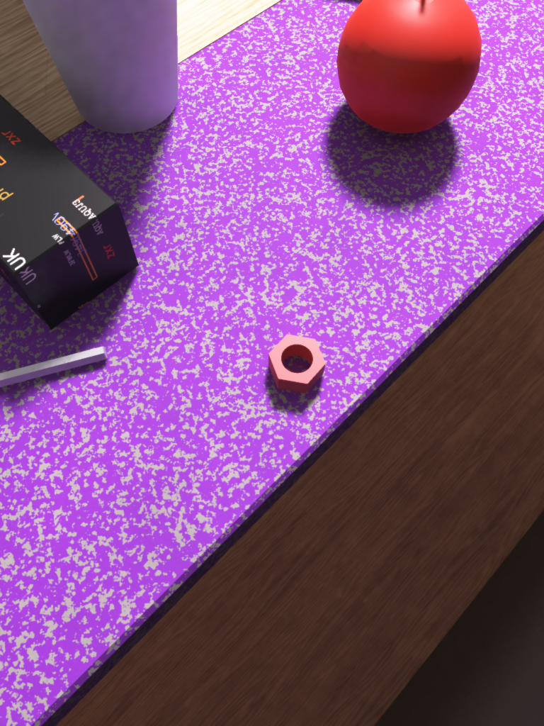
Relative to the camera, the nut at [297, 349] sits at a depth of 23.5 centimetres.
Between the point at [72, 313] and the point at [416, 605], the one lying at greater depth is the point at [416, 605].
Between the point at [138, 233] and the point at [457, 455], the lens is nearest to the point at [138, 233].
Taking depth into account, the point at [414, 3] and the nut at [297, 349] are 15.0 centimetres apart.
The distance from the camera to the point at [414, 3] comes out to 24.3 centimetres.
The picture puts the point at [352, 60] at a depth of 25.6 centimetres.
